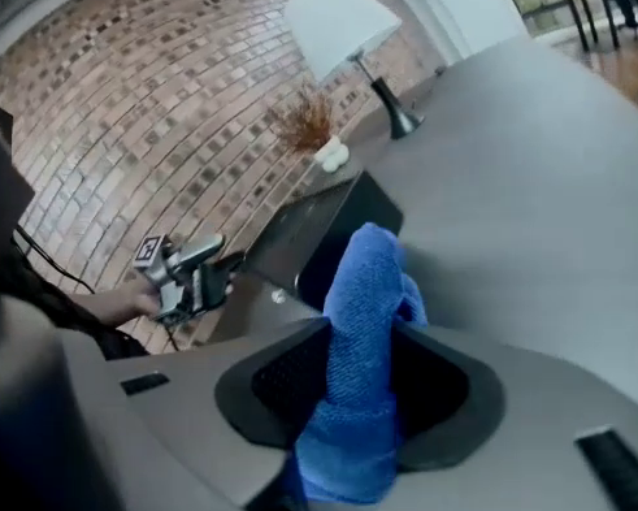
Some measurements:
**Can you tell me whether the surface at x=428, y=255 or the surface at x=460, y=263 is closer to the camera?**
the surface at x=460, y=263

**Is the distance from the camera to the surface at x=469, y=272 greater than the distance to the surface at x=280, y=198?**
nope

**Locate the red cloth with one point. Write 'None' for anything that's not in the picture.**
None

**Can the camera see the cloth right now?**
yep

